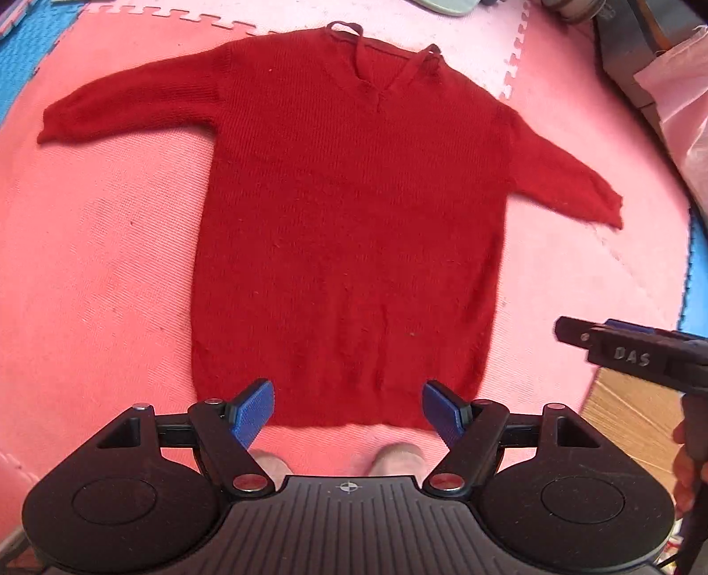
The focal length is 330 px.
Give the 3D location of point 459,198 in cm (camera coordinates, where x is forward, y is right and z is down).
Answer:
(52.1, 17.5, -15.0)

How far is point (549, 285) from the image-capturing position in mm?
576

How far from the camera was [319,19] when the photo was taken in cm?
47.5

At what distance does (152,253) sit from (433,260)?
43.3 centimetres

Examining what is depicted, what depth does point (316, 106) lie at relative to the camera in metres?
0.470

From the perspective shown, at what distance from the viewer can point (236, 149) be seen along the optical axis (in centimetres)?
44.4

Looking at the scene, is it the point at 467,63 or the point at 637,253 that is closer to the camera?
the point at 467,63

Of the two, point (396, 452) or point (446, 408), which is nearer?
point (446, 408)

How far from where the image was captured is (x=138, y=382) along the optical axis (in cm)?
41.9

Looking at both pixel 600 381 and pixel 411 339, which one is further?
pixel 600 381

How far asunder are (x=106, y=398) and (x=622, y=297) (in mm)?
1133

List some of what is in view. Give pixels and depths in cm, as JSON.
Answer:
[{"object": "pink foam floor mat", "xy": [96, 265], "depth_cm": 40.3}, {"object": "red knitted V-neck sweater", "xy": [349, 212], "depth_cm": 48.5}]

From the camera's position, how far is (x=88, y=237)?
0.398m

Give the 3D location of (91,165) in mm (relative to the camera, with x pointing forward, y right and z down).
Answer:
(393, -436, -207)

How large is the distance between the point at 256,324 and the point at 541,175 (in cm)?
59.2

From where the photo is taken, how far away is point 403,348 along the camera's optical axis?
49.6 centimetres

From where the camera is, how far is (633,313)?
2.162 feet

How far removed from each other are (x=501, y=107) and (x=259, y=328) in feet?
1.969
